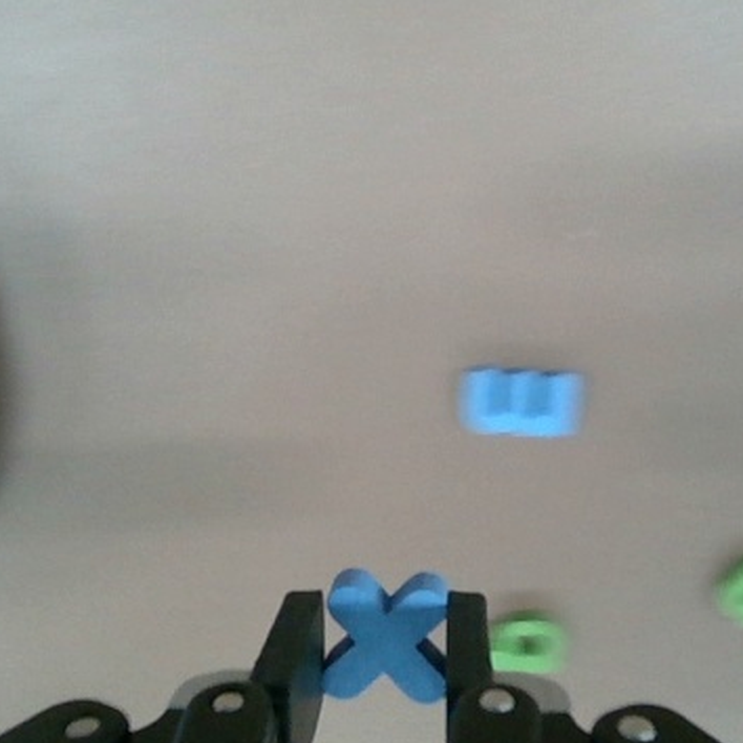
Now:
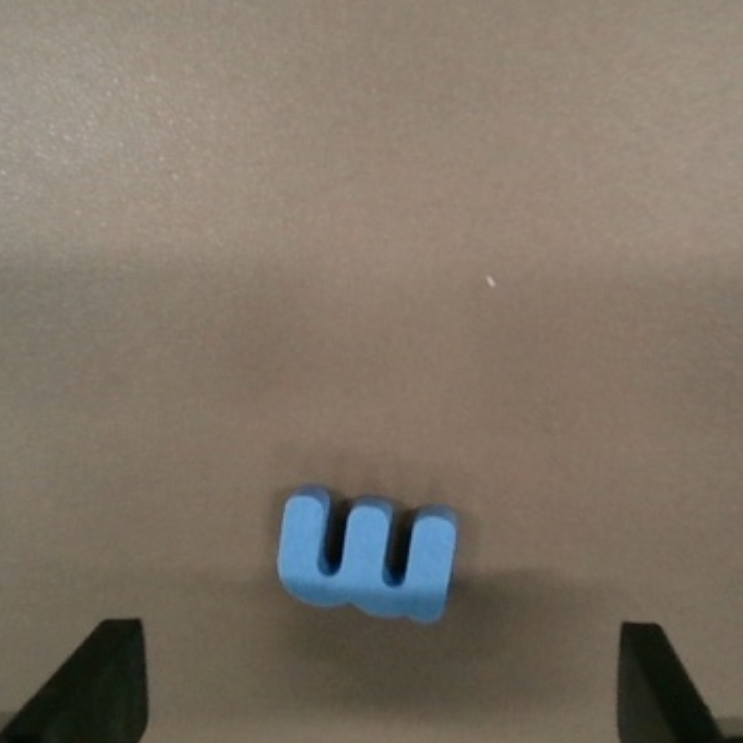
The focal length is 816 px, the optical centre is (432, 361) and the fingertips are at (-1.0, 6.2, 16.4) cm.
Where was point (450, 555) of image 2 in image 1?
[575, 396]
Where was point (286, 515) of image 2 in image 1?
[466, 384]
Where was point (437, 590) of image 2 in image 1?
[568, 417]
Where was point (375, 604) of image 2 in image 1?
[529, 430]
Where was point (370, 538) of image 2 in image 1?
[523, 391]
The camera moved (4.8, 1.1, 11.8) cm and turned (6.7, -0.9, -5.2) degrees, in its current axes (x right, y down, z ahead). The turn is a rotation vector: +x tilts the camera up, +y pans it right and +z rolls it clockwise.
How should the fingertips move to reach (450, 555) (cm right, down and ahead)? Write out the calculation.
Match in image 1: (575, 396)
Lens distortion: small
Corrected for the turn = (575, 396) rotated by (-6.7, 0.9, 5.2) degrees = (582, 506)
Shift in x = 582 - 450 = 132 px
Pixels from centre = 582 - 432 = 150 px
Depth = (focal length × move right - pixels from centre × move ahead) / shift = (816 × 4.8 - 150 × 11.8) / 132 = (3916.8 - 1770) / 132 = 2146.8 / 132 = 16.3 cm
Right of the camera = (x - centre x) × depth / focal length = (450 - 432) × 16.3 / 816 = 0.4 cm
Down from the camera = (y - centre y) × depth / focal length = (555 - 361) × 16.3 / 816 = 3.9 cm
Offset = (right, down, depth) - fingertips = (0.4, 3.9, 16.3) - (-1.0, 6.2, 16.4) = (1.4, -2.3, -0.1) cm
Between the fingers? no
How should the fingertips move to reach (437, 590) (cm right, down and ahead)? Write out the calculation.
Match in image 1: (568, 417)
Lens distortion: small
Corrected for the turn = (568, 417) rotated by (-6.7, 0.9, 5.2) degrees = (573, 527)
Shift in x = 573 - 437 = 136 px
Pixels from centre = 573 - 432 = 141 px
Depth = (focal length × move right - pixels from centre × move ahead) / shift = (816 × 4.8 - 141 × 11.8) / 136 = (3916.8 - 1663.8) / 136 = 2253 / 136 = 16.6 cm
Right of the camera = (x - centre x) × depth / focal length = (437 - 432) × 16.6 / 816 = 0.1 cm
Down from the camera = (y - centre y) × depth / focal length = (590 - 361) × 16.6 / 816 = 4.7 cm
Offset = (right, down, depth) - fingertips = (0.1, 4.7, 16.6) - (-1.0, 6.2, 16.4) = (1.1, -1.5, 0.2) cm
Between the fingers? maybe
